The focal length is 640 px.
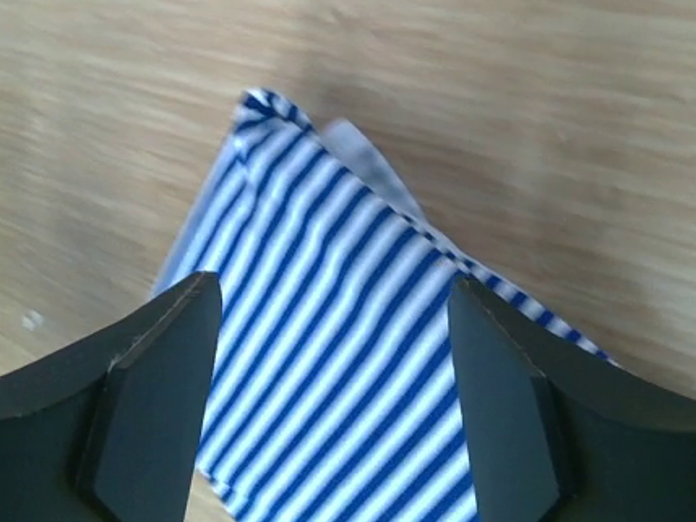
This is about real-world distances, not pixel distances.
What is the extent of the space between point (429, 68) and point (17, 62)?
9.09 inches

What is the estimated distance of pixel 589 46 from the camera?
0.613ft

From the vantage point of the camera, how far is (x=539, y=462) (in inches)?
3.37

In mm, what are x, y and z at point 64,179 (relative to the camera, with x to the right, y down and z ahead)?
(-147, -42, 324)

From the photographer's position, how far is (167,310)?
116 mm

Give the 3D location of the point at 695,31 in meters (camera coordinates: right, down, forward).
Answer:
(0.097, -0.064, 0.173)

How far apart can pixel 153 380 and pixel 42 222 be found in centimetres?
27.8

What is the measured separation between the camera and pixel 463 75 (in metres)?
0.208

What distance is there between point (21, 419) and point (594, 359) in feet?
0.252

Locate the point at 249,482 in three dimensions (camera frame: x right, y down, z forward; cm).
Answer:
(-3.7, 8.3, 24.6)

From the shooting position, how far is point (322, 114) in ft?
0.783

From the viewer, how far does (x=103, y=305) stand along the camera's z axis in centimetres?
33.1

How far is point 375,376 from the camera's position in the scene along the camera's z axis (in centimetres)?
20.6

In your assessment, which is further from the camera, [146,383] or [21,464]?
[146,383]

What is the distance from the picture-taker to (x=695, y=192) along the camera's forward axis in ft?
0.600

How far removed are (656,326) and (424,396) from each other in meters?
0.075

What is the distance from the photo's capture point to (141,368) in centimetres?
9.5

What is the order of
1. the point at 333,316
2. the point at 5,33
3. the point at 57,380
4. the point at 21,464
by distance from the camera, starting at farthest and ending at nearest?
the point at 5,33 > the point at 333,316 > the point at 57,380 > the point at 21,464

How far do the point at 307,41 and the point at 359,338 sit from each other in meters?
0.113

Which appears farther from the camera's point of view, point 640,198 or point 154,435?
point 640,198

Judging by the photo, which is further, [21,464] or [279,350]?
[279,350]

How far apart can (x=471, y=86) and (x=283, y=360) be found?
0.114 meters

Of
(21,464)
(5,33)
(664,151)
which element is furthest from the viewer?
(5,33)
